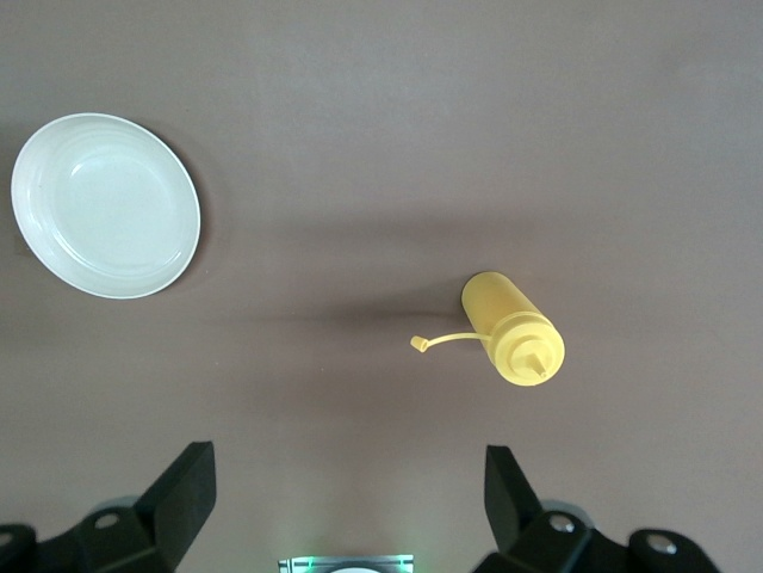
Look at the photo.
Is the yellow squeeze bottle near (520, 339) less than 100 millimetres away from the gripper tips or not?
no

